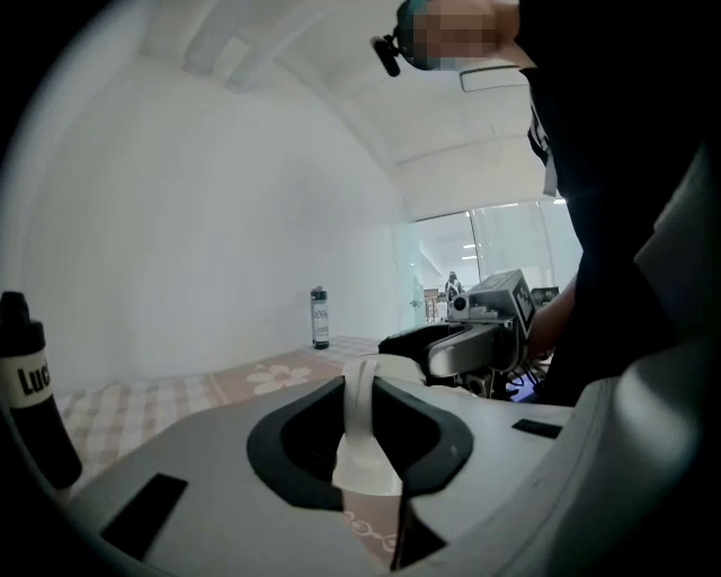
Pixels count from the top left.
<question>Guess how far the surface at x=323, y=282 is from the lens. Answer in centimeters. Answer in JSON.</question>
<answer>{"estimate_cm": 79.9}</answer>
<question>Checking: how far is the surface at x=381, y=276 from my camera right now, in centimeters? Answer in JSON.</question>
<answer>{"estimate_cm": 128.2}</answer>
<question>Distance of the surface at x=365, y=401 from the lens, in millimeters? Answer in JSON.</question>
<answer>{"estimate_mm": 92}</answer>
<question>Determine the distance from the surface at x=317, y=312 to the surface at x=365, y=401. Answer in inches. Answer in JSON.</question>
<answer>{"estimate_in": 23.9}</answer>
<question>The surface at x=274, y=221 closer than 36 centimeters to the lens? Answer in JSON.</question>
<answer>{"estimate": false}</answer>
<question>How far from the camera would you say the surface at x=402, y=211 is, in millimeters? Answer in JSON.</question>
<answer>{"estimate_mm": 1898}</answer>
